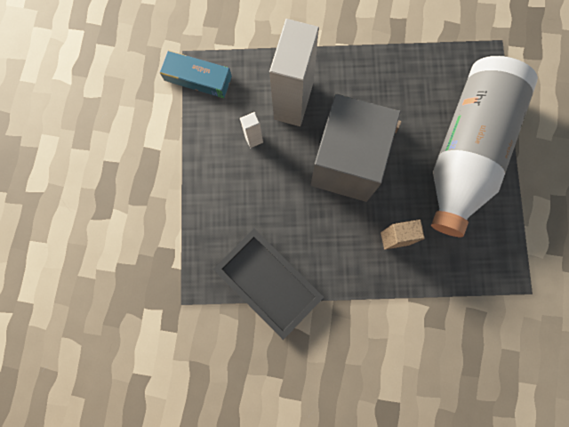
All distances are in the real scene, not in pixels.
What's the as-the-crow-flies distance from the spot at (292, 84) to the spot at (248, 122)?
approximately 5.9 cm
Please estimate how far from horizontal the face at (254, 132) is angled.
approximately 90 deg
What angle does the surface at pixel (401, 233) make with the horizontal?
approximately 0 deg
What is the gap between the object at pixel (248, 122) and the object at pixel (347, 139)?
approximately 5.9 cm
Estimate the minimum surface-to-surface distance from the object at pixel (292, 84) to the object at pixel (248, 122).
approximately 2.1 cm
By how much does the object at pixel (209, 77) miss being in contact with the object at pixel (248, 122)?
approximately 4.9 cm
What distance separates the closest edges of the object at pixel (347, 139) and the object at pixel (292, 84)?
approximately 2.7 cm
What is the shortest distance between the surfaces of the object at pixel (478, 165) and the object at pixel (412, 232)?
approximately 1.7 cm
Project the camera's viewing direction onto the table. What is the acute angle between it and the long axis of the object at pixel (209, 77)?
approximately 69 deg
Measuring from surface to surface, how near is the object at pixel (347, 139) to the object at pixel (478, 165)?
approximately 5.1 cm
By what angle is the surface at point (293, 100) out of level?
approximately 90 deg
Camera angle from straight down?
approximately 10 deg
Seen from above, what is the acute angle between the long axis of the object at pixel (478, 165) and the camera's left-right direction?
approximately 67 deg
